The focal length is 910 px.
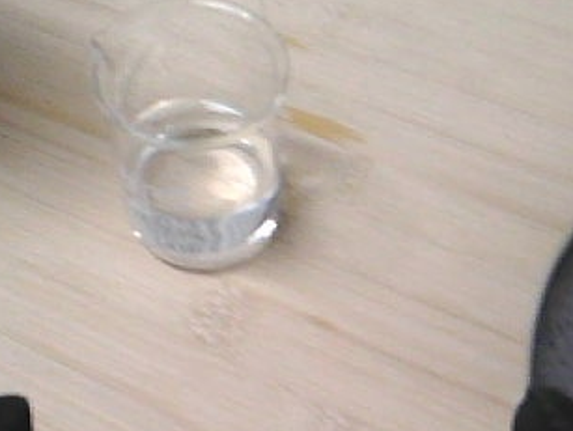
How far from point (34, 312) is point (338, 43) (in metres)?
0.138

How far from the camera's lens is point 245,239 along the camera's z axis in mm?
260

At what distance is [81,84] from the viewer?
0.300 metres

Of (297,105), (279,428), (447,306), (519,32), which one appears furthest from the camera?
(519,32)

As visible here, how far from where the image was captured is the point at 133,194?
25.6cm

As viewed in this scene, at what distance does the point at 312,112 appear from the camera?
29.6 centimetres

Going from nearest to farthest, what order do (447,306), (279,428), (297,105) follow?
(279,428), (447,306), (297,105)

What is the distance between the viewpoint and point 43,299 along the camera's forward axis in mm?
252

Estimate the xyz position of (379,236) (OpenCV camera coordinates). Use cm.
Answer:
(2.7, 0.6, 26.8)

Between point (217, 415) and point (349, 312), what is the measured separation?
0.047 metres

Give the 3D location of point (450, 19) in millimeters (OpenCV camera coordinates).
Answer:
(58, -69, 322)

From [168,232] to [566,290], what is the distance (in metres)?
0.123

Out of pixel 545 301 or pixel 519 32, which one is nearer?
pixel 545 301

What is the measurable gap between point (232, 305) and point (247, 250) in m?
0.017

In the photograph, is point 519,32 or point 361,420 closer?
point 361,420

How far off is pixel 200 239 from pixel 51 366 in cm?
5.2

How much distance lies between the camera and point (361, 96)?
0.985ft

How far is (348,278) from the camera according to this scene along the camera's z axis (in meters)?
0.260

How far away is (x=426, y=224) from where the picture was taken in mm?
271

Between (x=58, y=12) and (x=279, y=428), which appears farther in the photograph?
(x=58, y=12)

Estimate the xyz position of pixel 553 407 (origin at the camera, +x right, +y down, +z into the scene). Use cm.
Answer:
(3.1, 2.2, 10.7)

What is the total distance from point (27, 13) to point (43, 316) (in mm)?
122

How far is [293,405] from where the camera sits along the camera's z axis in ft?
0.776
